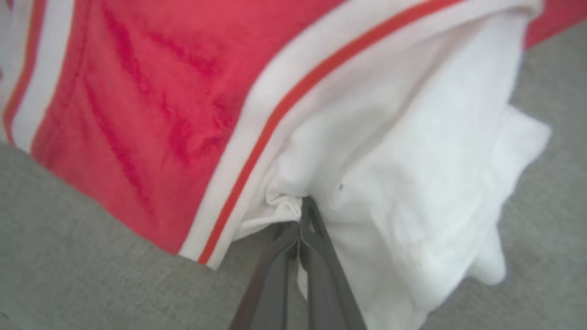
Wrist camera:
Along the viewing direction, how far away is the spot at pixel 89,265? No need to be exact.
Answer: Approx. 10 cm.
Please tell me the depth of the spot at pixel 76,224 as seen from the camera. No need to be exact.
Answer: Approx. 9 cm.
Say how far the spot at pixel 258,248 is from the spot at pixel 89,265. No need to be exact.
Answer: Approx. 8 cm.
